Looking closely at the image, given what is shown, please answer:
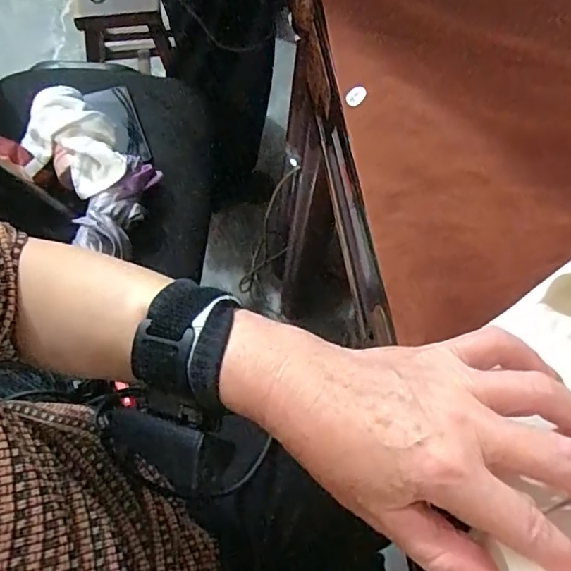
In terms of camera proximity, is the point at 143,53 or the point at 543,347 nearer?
the point at 543,347

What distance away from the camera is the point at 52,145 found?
2.229 feet

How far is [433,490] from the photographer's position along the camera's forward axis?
0.21 meters

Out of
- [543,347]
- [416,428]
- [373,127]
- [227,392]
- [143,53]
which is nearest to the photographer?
[416,428]

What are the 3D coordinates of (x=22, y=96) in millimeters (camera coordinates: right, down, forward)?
(-486, -349, 885)

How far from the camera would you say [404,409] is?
22.7 cm

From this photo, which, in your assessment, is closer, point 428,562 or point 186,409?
point 428,562

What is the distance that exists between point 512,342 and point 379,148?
15.8 cm

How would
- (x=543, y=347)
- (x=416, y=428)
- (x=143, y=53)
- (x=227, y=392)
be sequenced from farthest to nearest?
(x=143, y=53) > (x=543, y=347) > (x=227, y=392) > (x=416, y=428)

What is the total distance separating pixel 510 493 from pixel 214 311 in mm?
152

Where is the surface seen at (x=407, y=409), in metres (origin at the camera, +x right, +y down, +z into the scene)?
(0.052, 0.053, 0.227)

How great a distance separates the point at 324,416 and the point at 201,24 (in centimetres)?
76.3

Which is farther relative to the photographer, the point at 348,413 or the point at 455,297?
the point at 455,297

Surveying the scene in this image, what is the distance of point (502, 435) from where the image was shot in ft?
0.72

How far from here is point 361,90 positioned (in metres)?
0.36

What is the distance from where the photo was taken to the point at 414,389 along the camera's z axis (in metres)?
0.23

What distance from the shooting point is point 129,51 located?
52.96 inches

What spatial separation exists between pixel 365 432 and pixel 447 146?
211 millimetres

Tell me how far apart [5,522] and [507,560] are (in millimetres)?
223

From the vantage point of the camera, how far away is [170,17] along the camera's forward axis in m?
0.79

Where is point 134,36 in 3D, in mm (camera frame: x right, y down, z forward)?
(-397, -658, 1273)

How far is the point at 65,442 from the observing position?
36.1 cm

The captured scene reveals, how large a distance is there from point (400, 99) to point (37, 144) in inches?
21.54
